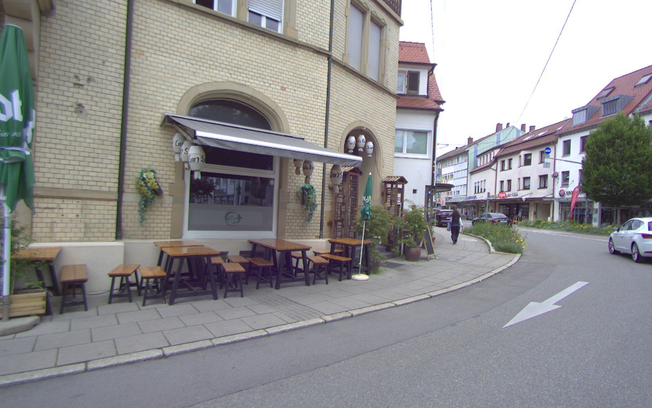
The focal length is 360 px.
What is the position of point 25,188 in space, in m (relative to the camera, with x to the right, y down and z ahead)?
(-3.66, -0.17, 4.39)

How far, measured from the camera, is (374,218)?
340 inches

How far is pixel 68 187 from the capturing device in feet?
19.6

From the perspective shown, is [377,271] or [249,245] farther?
[377,271]

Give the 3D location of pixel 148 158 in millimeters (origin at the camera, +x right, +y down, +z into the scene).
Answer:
(-3461, -848, 6983)

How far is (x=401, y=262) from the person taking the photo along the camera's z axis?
10.0 meters

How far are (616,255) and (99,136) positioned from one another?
15.8 metres

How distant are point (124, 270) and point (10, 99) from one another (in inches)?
135

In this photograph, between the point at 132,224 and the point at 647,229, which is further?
the point at 647,229

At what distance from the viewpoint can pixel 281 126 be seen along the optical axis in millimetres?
8571

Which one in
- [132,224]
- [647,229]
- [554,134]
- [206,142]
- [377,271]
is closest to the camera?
[206,142]

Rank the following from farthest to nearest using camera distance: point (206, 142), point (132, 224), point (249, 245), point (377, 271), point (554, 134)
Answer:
point (554, 134) > point (377, 271) > point (249, 245) > point (132, 224) > point (206, 142)

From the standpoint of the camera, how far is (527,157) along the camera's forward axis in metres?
47.0

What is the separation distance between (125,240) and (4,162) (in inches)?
109

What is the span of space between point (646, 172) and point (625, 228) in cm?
1814

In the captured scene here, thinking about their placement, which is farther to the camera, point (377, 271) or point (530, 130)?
point (530, 130)

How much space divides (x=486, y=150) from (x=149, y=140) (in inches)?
2207

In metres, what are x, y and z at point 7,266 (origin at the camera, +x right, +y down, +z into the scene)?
(-3.95, 0.74, 4.46)

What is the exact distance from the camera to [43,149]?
5.79 meters

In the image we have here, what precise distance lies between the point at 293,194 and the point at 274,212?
25.4 inches

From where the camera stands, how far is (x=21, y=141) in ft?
14.1

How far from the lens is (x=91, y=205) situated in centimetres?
617

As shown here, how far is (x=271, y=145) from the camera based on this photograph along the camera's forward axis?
218 inches
